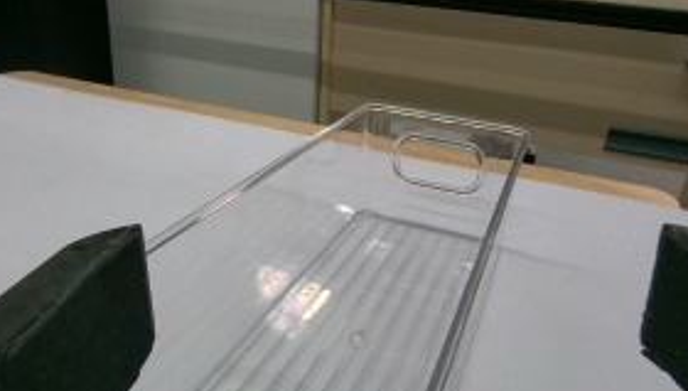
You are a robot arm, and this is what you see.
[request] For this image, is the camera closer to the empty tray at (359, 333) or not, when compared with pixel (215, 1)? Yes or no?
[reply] yes
